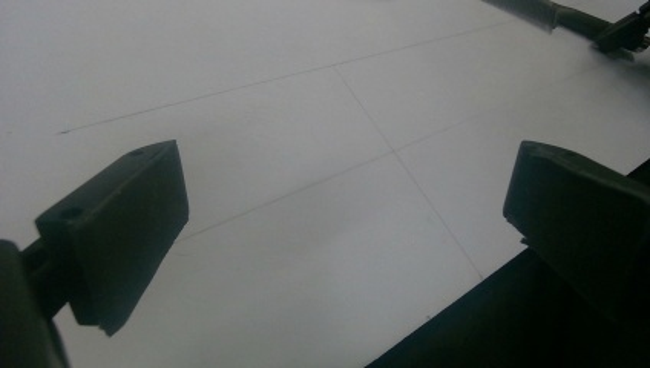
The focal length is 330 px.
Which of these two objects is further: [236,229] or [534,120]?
[534,120]

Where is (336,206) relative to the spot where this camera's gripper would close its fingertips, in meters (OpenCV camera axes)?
(0.003, 0.019, 0.111)

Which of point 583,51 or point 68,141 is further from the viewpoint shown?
point 583,51

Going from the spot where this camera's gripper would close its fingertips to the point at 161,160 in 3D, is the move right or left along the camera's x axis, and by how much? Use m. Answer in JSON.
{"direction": "left", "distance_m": 0.043}

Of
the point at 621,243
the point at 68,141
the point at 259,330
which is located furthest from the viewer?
the point at 68,141

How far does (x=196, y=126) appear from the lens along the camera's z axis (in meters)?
0.22

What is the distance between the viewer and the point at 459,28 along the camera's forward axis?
35.0 centimetres

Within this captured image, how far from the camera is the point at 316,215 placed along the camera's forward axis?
212 millimetres

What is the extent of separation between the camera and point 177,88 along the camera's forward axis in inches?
9.15

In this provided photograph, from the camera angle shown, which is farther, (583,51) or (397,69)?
(583,51)

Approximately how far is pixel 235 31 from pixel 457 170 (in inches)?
8.32

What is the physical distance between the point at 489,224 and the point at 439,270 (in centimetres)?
6.0

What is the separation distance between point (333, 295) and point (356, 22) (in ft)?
0.83

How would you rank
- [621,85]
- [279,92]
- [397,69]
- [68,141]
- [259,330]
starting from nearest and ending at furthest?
1. [259,330]
2. [68,141]
3. [279,92]
4. [397,69]
5. [621,85]

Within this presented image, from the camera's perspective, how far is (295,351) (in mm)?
173

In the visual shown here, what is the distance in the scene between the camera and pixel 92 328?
6.16 inches

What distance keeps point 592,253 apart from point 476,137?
0.23 metres

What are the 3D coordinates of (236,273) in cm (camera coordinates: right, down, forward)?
(-4.9, 5.0, 18.4)

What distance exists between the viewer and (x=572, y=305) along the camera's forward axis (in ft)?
0.74

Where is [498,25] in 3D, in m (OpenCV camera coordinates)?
(0.195, -0.179, 0.371)

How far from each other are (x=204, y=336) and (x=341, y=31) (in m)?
0.27

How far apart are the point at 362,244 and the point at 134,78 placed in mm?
192

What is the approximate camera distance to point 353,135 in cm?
25.0

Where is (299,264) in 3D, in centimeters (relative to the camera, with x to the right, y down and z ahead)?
(-1.5, 4.7, 19.5)

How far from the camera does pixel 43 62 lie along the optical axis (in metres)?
0.22

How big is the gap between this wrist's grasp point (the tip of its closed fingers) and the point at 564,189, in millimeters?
60

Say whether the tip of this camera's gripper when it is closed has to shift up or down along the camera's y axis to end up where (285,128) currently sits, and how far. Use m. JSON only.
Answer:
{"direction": "up", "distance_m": 0.036}
